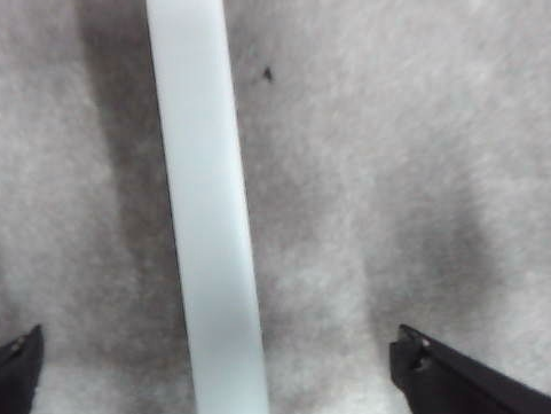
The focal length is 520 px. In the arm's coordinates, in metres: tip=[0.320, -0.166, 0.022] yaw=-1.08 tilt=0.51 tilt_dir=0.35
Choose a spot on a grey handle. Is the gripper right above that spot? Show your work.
Grey handle: at (206, 250)
Where the gripper would land: (220, 344)
Gap right in the image ≈ -0.004 m
Gap up in the image ≈ 0.022 m
Image right, in the arm's axes = (cos(yaw), sin(yaw)) = (cos(-1.08), sin(-1.08)) = (0.471, -0.882)
Image up, in the arm's axes = (-sin(yaw), cos(yaw)) = (0.882, 0.471)
Move = gap right · image right + gap up · image up = -0.004 · (0.471, -0.882) + 0.022 · (0.882, 0.471) = (0.018, 0.014) m
New position = tip + move = (0.320, -0.166) + (0.018, 0.014) = (0.338, -0.152) m
Length of the move = √(0.018² + 0.014²) = 0.023 m
Lined up (within 0.02 m)? 0.023 ≥ 0.02, so no
